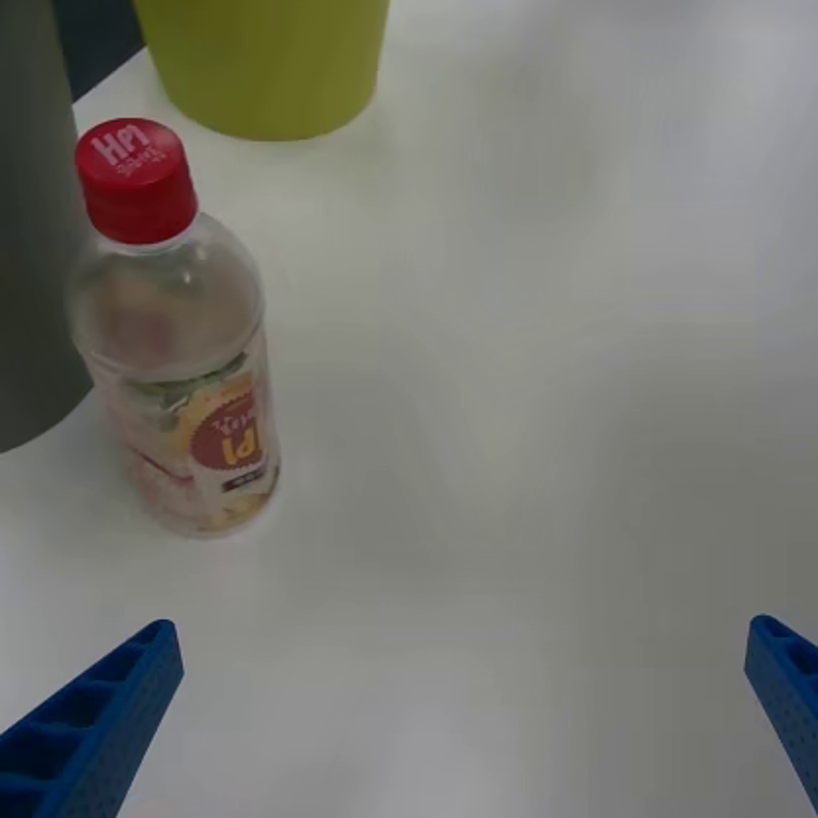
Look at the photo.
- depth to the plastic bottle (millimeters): 255
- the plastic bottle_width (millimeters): 61
